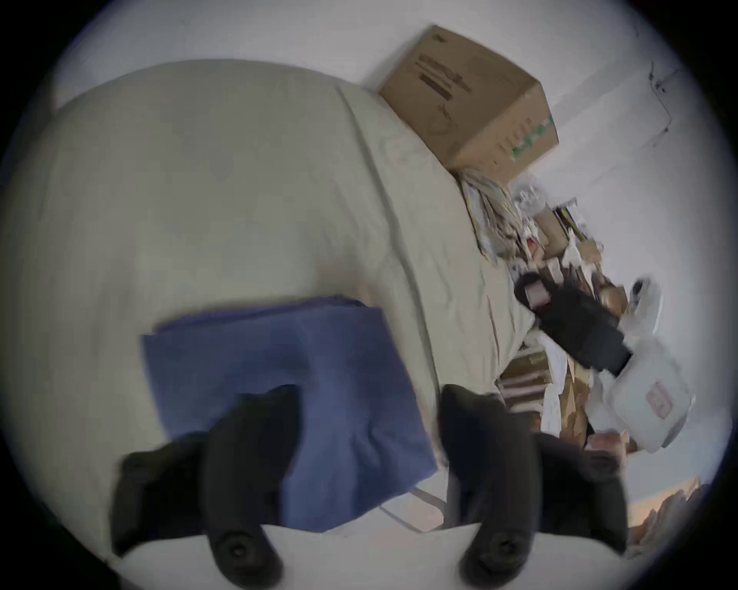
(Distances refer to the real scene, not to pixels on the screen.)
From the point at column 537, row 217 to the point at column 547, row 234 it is 14.7 cm.
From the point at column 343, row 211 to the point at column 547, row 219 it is 172.1 cm.
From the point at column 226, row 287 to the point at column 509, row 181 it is 125.1 cm.
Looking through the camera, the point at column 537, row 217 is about 122.6 cm away.
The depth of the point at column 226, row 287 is 17.5 cm.
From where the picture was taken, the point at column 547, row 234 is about 121.6 cm away.
